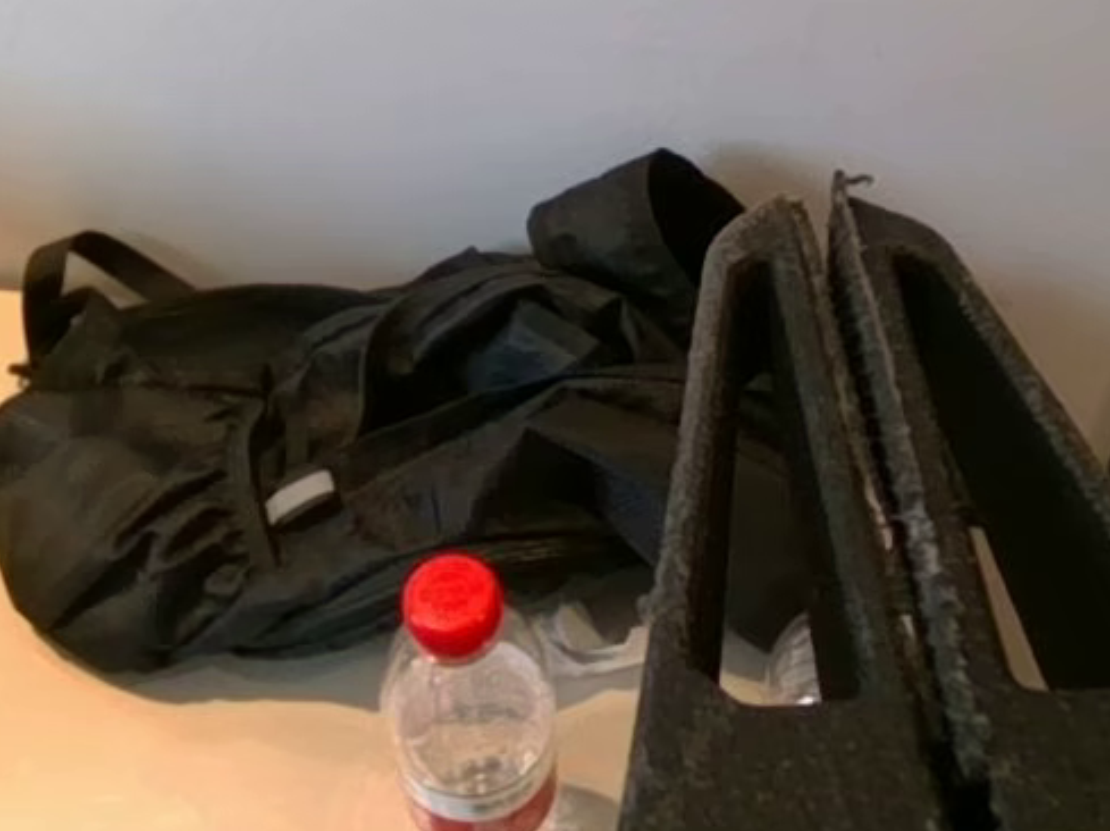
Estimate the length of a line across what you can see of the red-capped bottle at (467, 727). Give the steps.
Actual span ≈ 6.0 cm
Edge pixels: (395, 746), (553, 706)
Apparent span = √((553 − 395)² + (746 − 706)²) = 163 px
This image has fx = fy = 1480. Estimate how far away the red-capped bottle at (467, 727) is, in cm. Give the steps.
Distance = focal length × actual span / apparent span = 1480 × 6.0 / 163 = 54.5 cm
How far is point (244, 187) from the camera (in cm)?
80.9
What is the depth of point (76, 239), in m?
0.825
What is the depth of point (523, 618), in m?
0.671
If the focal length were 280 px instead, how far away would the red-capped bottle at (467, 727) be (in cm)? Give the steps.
Distance = focal length × actual span / apparent span = 280 × 6.0 / 163 = 10.3 cm
